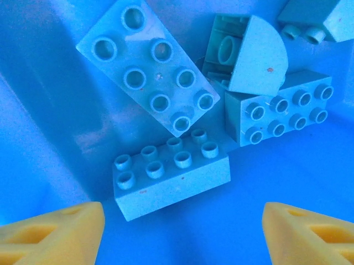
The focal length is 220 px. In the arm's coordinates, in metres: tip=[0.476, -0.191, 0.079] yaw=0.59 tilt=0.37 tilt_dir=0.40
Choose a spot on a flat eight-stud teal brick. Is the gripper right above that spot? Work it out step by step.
Flat eight-stud teal brick: at (171, 174)
Where the gripper would land: (165, 178)
Offset right in the picture ≈ 0.003 m
Offset up in the picture ≈ 0.001 m
Picture right, in the arm's axes = (cos(yaw), sin(yaw)) = (cos(0.59), sin(0.59)) = (0.831, 0.556)
Picture up, in the arm's axes = (-sin(yaw), cos(yaw)) = (-0.556, 0.831)
Move = offset right × picture right + offset up × picture up = 0.003 × (0.831, 0.556) + 0.001 × (-0.556, 0.831) = (0.002, 0.002) m
Target = tip + move = (0.476, -0.191) + (0.002, 0.002) = (0.478, -0.189) m
Length of the move = √(0.002² + 0.002²) = 0.003 m
Lined up (within 0.02 m)? 0.003 < 0.02, so yes
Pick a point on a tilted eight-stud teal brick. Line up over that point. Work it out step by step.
Tilted eight-stud teal brick: at (146, 61)
Where the gripper would land: (165, 178)
Offset right in the picture ≈ -0.003 m
Offset up in the picture ≈ 0.059 m
Picture right, in the arm's axes = (cos(yaw), sin(yaw)) = (cos(0.59), sin(0.59)) = (0.831, 0.556)
Picture up, in the arm's axes = (-sin(yaw), cos(yaw)) = (-0.556, 0.831)
Move = offset right × picture right + offset up × picture up = -0.003 × (0.831, 0.556) + 0.059 × (-0.556, 0.831) = (-0.035, 0.047) m
Target = tip + move = (0.476, -0.191) + (-0.035, 0.047) = (0.441, -0.144) m
Length of the move = √((-0.035)² + 0.047²) = 0.059 m
Already lined up (within 0.02 m)? 0.059 ≥ 0.02, so no
